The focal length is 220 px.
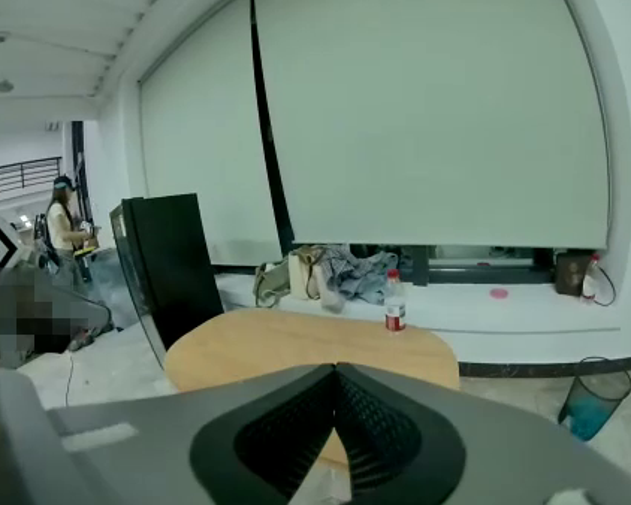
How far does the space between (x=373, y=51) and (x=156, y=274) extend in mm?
1504

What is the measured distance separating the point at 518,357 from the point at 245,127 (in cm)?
195.6

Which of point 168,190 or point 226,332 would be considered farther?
point 168,190

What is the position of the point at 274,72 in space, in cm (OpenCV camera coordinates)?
(-26.9, -109.2, 115.6)

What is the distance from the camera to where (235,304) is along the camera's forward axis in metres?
1.489

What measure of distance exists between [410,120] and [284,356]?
109.2 cm

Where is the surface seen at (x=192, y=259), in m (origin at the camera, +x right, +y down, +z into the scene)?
(-0.663, 0.036, 1.145)

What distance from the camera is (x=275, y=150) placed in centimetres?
130.9

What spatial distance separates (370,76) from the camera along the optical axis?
0.913 m

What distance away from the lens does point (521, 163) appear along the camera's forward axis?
27.09 inches

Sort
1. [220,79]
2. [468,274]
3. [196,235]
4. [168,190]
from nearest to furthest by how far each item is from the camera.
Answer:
[468,274] < [196,235] < [220,79] < [168,190]

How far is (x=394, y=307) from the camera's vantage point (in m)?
0.616

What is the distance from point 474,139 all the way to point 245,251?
1537 millimetres

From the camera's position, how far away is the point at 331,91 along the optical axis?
1.033 metres

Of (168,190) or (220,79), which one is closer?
(220,79)

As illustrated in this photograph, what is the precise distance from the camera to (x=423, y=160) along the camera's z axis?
3.003 ft

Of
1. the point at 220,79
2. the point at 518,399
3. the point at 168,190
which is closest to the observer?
the point at 518,399

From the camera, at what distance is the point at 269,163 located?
1.358m

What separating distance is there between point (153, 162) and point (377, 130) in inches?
90.76

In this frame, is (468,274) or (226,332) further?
(468,274)

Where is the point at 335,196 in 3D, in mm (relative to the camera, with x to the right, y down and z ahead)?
(107, -305, 1199)

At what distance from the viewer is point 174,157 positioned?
1.820 meters

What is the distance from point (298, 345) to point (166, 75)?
2619mm
